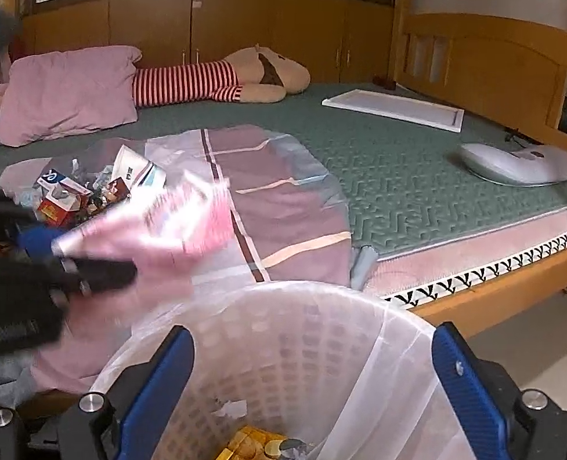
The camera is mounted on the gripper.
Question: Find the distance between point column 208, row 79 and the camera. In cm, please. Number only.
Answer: 122.9

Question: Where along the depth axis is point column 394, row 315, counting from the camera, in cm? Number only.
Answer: 27.8

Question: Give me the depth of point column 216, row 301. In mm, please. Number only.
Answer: 306

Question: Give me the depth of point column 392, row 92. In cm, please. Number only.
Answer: 157.0

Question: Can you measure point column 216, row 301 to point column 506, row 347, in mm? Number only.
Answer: 783

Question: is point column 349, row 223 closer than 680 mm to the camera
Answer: yes

